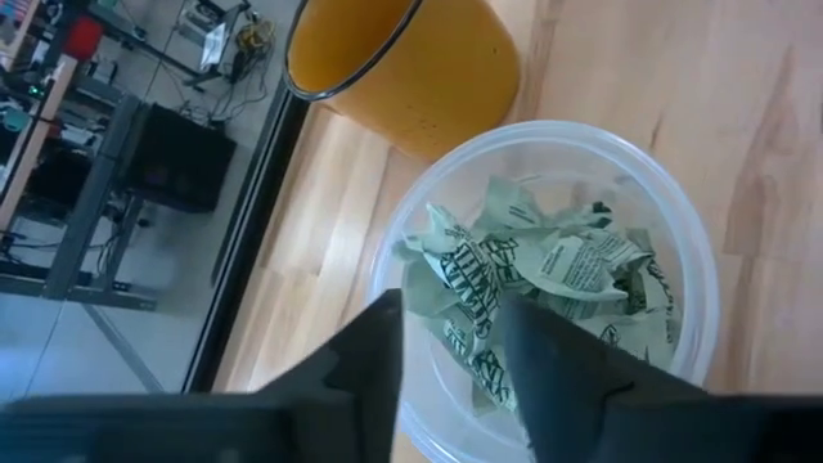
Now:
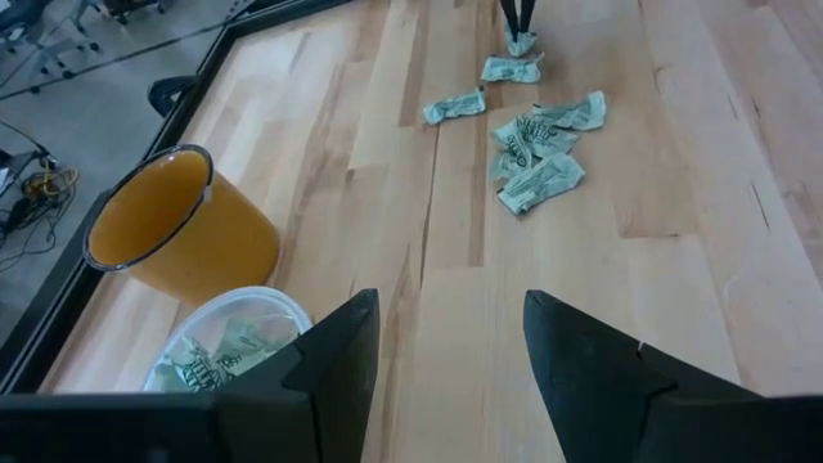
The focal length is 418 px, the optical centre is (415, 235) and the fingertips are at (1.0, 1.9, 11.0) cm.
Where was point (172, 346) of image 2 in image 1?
[409, 213]
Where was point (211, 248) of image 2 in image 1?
[438, 69]
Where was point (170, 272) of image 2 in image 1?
[387, 102]
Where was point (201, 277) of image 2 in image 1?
[424, 113]
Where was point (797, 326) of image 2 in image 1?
out of view
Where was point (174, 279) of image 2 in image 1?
[391, 113]
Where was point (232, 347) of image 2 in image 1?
[498, 223]
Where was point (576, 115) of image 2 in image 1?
out of view
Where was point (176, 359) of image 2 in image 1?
[428, 242]
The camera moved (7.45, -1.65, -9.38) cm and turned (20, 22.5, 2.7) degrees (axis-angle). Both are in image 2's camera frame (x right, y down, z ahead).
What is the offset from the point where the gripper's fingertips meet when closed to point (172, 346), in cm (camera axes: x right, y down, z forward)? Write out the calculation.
Same point in image 1: (409, 213)
Lens distortion: small
Corrected for the turn = (409, 213) rotated by (-20, -22.5, -2.7) degrees = (231, 374)
Disparity in x = 231 - 172 = 59 px
Pixels from centre = 231 - 415 = -184 px
Depth = (focal length * move right - pixels from centre * move ahead) / disparity = (418 * 7.45 - (-184) * (-9.38)) / 59 = (3114.1 - 1725.92) / 59 = 1388.18 / 59 = 23.5 cm
Right of the camera = (x - centre x) * depth / focal length = (172 - 415) * 23.5 / 418 = -13.7 cm
Down from the camera = (y - centre y) * depth / focal length = (346 - 235) * 23.5 / 418 = 6.2 cm
From the fingertips = (right, down, depth) - fingertips = (-13.7, 6.2, 23.5) - (1.0, 1.9, 11.0) = (-14.7, 4.3, 12.5) cm
Would the fingertips close on that exact spot? no
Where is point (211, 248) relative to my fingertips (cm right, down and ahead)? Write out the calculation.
Same point in image 1: (438, 69)
Lens distortion: small
Corrected for the turn = (438, 69) rotated by (-20, -22.5, -2.7) degrees = (267, 223)
Disparity in x = 267 - 211 = 56 px
Pixels from centre = 267 - 415 = -148 px
Depth = (focal length * move right - pixels from centre * move ahead) / disparity = (418 * 7.45 - (-148) * (-9.38)) / 56 = (3114.1 - 1388.24) / 56 = 1725.86 / 56 = 30.8 cm
Right of the camera = (x - centre x) * depth / focal length = (211 - 415) * 30.8 / 418 = -15.0 cm
Down from the camera = (y - centre y) * depth / focal length = (248 - 235) * 30.8 / 418 = 1.0 cm
From the fingertips = (right, down, depth) - fingertips = (-15.0, 1.0, 30.8) - (1.0, 1.9, 11.0) = (-16.0, -0.9, 19.8) cm
Would the fingertips close on that exact spot? no
